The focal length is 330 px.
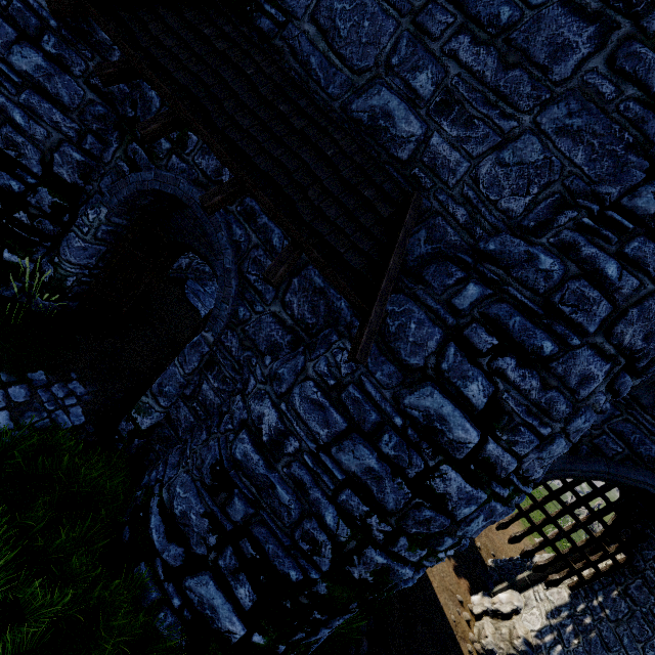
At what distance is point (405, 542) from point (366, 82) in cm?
582

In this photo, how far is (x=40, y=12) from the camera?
4922 millimetres

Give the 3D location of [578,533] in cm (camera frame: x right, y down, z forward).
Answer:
(3623, 2973, 4722)

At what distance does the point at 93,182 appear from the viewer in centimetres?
595

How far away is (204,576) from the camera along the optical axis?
4.63 m

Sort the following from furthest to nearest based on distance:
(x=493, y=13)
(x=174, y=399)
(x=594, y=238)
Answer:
(x=174, y=399), (x=493, y=13), (x=594, y=238)

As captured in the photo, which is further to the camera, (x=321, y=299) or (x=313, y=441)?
(x=321, y=299)

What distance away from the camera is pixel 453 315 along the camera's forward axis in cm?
386

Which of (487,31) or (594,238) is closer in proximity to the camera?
(594,238)

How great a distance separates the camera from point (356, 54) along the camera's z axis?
4277mm

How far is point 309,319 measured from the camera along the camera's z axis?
480cm

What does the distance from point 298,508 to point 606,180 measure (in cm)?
519

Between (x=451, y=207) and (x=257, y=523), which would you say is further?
(x=257, y=523)

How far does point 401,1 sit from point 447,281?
3.52 m

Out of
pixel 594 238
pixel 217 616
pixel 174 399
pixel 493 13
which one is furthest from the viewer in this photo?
pixel 174 399

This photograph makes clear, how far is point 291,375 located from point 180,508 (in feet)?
8.75

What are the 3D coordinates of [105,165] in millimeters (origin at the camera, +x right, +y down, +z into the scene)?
(-3940, -2885, 5824)

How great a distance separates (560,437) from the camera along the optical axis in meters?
3.77

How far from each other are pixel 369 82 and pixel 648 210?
349cm

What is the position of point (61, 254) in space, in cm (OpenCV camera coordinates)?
(-493, -136, 608)

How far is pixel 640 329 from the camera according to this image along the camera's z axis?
3.41 m

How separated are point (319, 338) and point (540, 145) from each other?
3497 mm

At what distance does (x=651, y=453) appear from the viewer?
627 cm
